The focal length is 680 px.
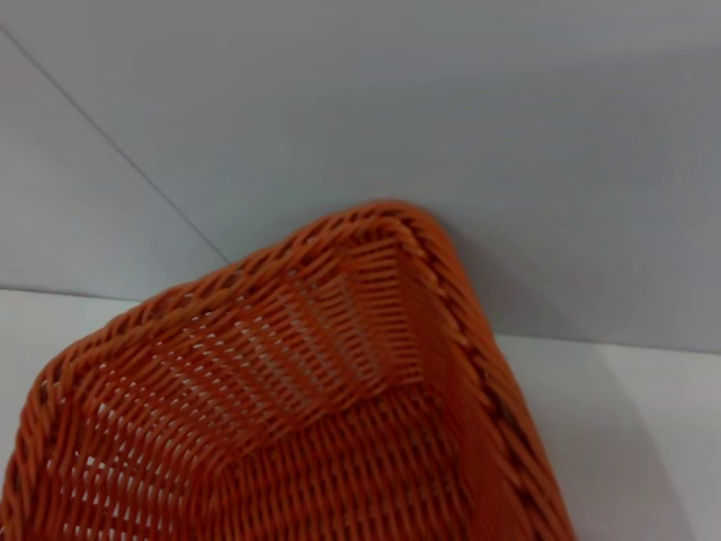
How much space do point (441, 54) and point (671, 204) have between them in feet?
0.295

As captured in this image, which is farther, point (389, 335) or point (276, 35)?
point (389, 335)

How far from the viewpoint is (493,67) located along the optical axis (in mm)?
195

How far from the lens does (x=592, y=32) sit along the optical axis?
0.175 meters

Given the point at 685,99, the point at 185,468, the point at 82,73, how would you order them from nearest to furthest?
the point at 685,99 → the point at 82,73 → the point at 185,468

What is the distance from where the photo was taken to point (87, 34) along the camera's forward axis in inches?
9.39

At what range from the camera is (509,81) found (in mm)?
198

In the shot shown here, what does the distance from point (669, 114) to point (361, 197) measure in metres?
0.121

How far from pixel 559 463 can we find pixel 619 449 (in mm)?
26

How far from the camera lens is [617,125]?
0.654 feet

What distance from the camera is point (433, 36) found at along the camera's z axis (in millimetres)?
192

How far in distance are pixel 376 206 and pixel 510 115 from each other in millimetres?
79

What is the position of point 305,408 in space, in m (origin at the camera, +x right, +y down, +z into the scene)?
(-0.032, 0.071, 0.355)

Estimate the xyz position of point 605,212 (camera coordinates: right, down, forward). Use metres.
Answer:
(0.081, -0.020, 0.234)

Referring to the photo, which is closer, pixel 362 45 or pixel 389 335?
pixel 362 45

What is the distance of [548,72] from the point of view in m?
0.191

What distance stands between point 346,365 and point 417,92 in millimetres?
166

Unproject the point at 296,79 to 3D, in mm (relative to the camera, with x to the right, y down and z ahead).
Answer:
(-23, -63, 225)

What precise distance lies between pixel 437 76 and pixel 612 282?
0.389ft

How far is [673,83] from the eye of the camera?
181 millimetres

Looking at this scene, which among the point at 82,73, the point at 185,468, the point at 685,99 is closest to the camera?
the point at 685,99

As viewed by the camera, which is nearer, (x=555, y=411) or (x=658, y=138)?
(x=658, y=138)

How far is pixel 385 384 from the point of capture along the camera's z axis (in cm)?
34.6
